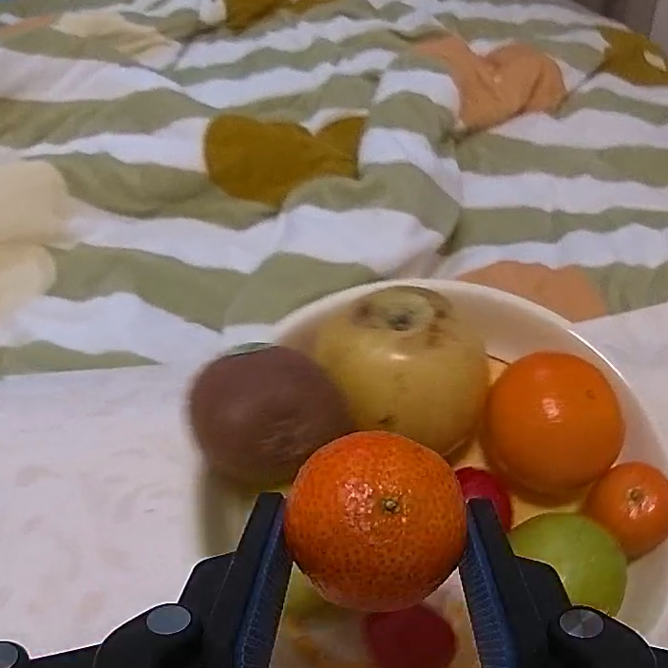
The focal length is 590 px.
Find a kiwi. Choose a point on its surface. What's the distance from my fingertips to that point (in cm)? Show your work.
Where the fingertips would meet: pixel (376, 514), depth ≈ 13.1 cm
Kiwi: pixel (262, 404), depth ≈ 17.0 cm
Ahead = object depth − fingertip depth = 17.0 − 13.1 = 3.9 cm
Right of the fingertips ≈ -3.4 cm
Down from the fingertips ≈ -2.2 cm
Distance = √(ahead² + right² + down²) = √(3.9² + (-3.4)² + (-2.2)²) = 5.6 cm
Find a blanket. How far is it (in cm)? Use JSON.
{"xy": [135, 163], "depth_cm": 56.3}
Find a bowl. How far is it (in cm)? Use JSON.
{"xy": [515, 327], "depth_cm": 26.6}
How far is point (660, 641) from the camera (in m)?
0.21
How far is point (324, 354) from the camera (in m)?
0.21
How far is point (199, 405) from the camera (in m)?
0.17
